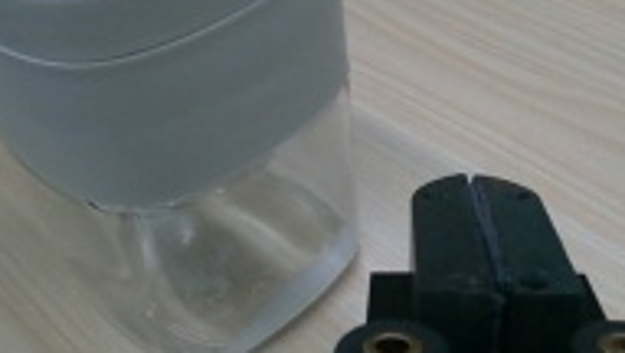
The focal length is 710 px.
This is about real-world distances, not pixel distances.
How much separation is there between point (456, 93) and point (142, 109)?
0.538 feet

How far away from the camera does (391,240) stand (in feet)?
0.727

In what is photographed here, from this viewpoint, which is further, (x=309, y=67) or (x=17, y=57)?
(x=309, y=67)

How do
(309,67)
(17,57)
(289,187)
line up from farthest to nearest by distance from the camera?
(289,187) → (309,67) → (17,57)

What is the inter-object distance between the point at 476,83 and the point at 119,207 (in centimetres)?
16.8

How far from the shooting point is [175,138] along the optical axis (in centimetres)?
13.6

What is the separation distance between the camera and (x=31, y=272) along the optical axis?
22.5cm

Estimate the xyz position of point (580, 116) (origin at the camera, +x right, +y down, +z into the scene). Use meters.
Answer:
(0.100, -0.023, 0.254)

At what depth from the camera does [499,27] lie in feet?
0.974

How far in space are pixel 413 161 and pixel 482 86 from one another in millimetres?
50

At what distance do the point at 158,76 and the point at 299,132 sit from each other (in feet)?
0.128

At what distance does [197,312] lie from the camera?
0.198 metres

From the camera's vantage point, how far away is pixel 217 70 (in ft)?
0.436

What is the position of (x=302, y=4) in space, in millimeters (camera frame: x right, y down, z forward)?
(-1, -33, 140)

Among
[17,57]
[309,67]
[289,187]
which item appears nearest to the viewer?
[17,57]

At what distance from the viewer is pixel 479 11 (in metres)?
0.307

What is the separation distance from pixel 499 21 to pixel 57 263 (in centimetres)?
19.7

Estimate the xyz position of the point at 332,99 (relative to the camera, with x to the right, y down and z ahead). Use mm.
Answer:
(5, -17, 162)

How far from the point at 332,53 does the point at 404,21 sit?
15.9 cm

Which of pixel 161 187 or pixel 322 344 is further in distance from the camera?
pixel 322 344

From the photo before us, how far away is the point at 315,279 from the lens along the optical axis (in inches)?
8.23

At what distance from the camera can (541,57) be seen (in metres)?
0.280

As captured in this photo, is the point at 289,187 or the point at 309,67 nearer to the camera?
the point at 309,67
